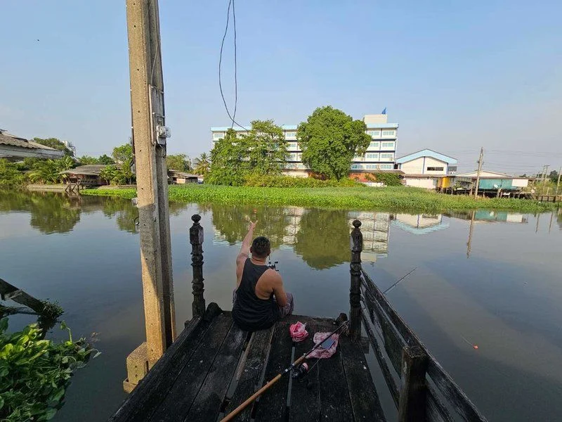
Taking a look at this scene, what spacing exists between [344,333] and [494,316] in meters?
4.58

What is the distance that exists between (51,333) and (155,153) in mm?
4233

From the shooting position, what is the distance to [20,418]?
2.87m

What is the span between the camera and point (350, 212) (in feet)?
69.8

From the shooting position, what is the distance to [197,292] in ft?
12.6

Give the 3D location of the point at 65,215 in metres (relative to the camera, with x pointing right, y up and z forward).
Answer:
(-13.52, -0.29, 17.11)

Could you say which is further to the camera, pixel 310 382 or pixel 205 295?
pixel 205 295

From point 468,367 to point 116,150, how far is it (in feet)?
189

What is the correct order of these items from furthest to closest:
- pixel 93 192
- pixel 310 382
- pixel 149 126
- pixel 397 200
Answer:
pixel 93 192 → pixel 397 200 → pixel 149 126 → pixel 310 382

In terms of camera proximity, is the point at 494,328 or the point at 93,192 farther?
the point at 93,192

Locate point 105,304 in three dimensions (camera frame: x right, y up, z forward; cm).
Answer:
(-387, -205, 601)

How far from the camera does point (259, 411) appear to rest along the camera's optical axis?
2359mm

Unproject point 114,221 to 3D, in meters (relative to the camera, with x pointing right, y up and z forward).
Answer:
(-9.55, -0.59, 15.66)

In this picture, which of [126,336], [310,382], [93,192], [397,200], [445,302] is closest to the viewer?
[310,382]

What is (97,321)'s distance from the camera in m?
5.35

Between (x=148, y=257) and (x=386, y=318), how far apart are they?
9.38 ft

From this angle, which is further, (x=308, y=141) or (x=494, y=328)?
(x=308, y=141)

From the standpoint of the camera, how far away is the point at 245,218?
58.8 ft

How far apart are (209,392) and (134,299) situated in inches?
181

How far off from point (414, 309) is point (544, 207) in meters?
31.6

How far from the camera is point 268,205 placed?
82.6 feet

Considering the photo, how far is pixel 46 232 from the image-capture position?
12266mm

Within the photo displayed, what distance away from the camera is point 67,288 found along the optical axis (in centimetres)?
668
